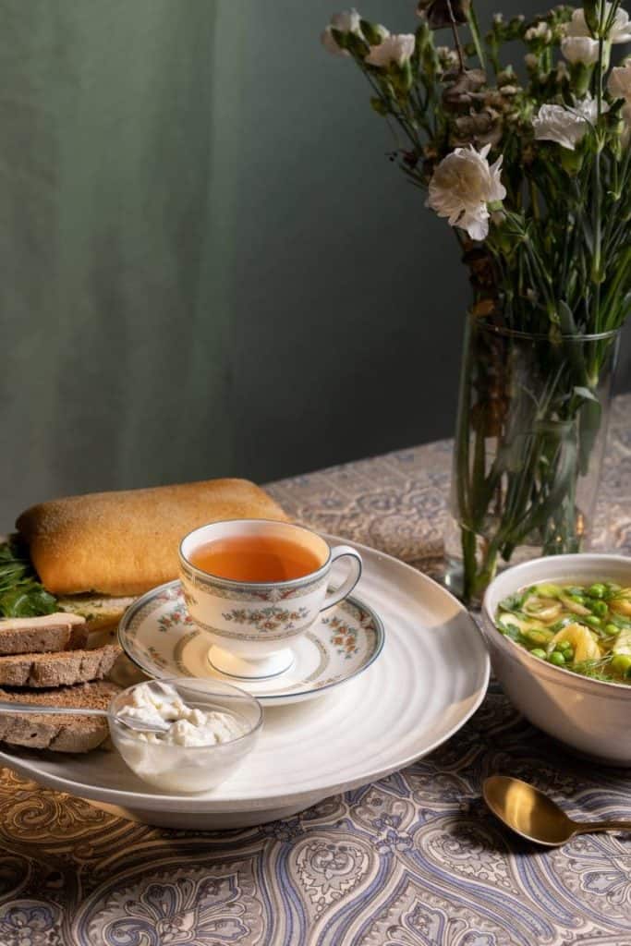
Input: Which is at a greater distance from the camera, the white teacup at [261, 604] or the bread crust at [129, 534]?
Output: The bread crust.
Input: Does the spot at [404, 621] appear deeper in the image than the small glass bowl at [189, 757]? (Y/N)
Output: Y.
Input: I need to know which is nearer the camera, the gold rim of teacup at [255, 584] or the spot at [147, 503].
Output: The gold rim of teacup at [255, 584].
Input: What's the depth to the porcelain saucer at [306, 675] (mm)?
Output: 952 mm.
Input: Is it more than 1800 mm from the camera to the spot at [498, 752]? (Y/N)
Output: N.
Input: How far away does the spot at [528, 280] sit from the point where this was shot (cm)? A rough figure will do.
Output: 104 cm.
